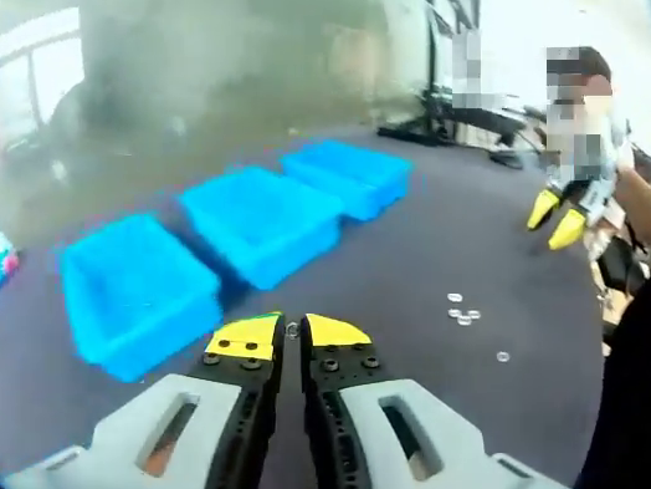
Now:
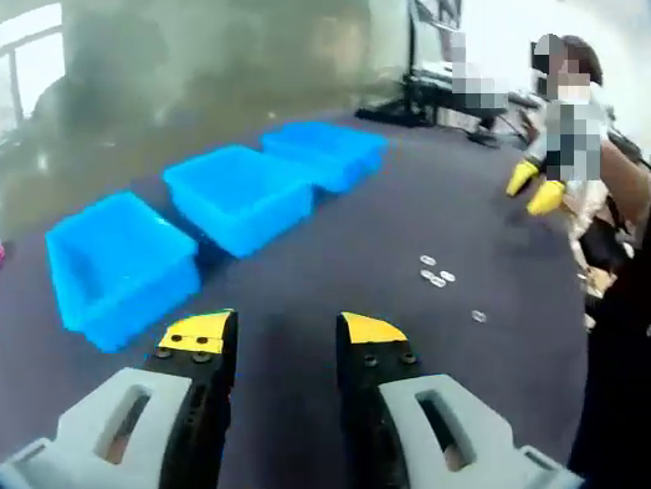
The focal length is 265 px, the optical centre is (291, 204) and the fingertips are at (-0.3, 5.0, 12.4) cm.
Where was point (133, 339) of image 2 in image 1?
[154, 367]
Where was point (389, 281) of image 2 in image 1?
[415, 320]
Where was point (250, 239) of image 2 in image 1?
[274, 270]
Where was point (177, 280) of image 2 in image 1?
[197, 314]
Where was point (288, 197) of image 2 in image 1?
[314, 229]
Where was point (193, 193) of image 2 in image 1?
[214, 221]
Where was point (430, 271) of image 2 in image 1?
[458, 309]
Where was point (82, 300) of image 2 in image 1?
[99, 331]
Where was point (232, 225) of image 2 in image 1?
[256, 257]
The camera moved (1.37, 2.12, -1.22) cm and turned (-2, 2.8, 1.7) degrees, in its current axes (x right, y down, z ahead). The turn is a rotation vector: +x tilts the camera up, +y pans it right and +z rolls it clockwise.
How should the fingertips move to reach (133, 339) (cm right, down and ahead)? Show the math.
In image 1: (154, 367)
Lens distortion: too large to triangulate
Depth ≈ 16.4 cm
Right of the camera ≈ -12.7 cm
Down from the camera ≈ 10.8 cm
From the fingertips = (right, down, depth) − fingertips = (-12.7, 10.8, 16.4) − (-0.3, 5.0, 12.4) = (-12.4, 5.8, 4.0) cm
Between the fingers? no
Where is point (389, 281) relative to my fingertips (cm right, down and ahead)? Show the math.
In image 1: (415, 320)
Lens distortion: too large to triangulate
Depth ≈ 21.2 cm
Right of the camera ≈ 8.5 cm
Down from the camera ≈ 6.7 cm
From the fingertips = (right, down, depth) − fingertips = (8.5, 6.7, 21.2) − (-0.3, 5.0, 12.4) = (8.8, 1.7, 8.8) cm
Between the fingers? no
